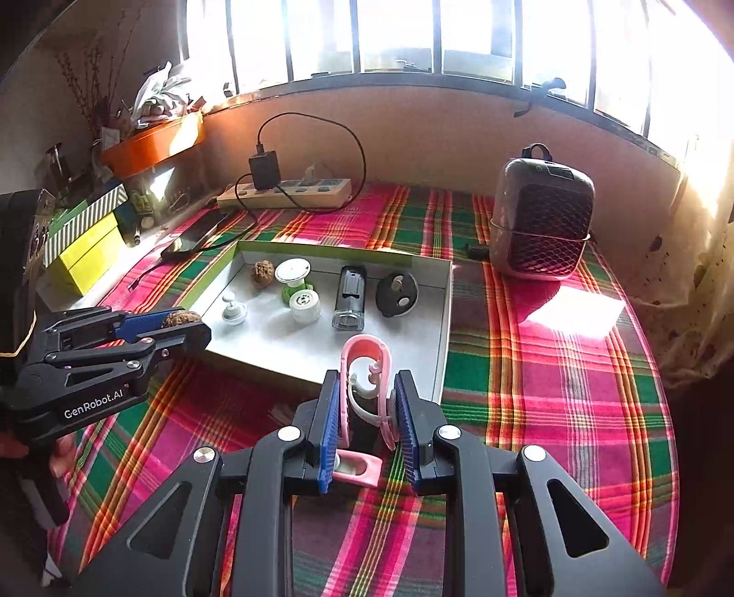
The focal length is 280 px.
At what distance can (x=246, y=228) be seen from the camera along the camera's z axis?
403mm

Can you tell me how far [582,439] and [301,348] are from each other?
24.4cm

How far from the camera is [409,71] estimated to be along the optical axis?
1.185 ft

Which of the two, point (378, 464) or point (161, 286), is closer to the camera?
point (378, 464)

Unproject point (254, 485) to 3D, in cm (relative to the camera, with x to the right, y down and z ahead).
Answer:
(-2.7, 4.3, 5.4)

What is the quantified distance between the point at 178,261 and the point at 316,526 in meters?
0.388

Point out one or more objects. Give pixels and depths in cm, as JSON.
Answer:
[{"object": "pink clip", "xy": [345, 390], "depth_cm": 10.9}]

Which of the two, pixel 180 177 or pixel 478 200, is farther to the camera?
pixel 180 177

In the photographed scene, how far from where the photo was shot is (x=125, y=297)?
0.998 ft

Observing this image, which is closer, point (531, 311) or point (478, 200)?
point (531, 311)

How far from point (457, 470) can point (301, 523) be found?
133mm

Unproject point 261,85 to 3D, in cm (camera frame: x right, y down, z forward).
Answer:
(-21.6, -46.3, 42.3)

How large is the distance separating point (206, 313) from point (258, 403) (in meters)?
0.128

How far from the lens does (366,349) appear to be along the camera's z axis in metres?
0.121

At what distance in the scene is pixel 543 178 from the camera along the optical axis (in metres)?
0.204

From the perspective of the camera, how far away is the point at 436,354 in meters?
0.220

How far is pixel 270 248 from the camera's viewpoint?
0.295 m

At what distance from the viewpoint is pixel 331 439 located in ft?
0.276
